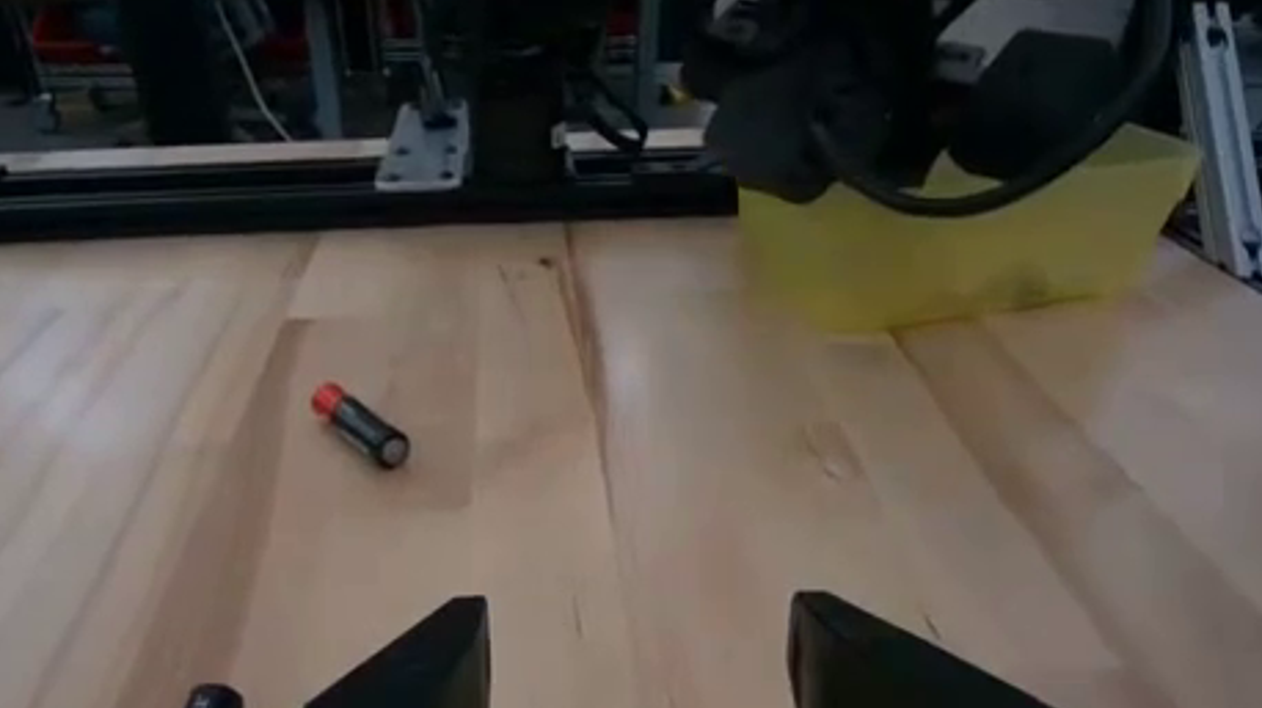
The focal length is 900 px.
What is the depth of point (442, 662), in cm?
8.4
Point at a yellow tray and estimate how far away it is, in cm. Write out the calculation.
Position in the image: (872, 268)
Opposite edges: (755, 274), (1176, 201)
Span in pixels = sqrt((1176 - 755)^2 + (274 - 201)^2) = 427 px
True span ≈ 18.7 cm
Depth = focal length * true span / span in pixels = 900 * 18.7 / 427 = 39.4 cm
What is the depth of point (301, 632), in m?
0.259
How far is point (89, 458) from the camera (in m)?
0.334
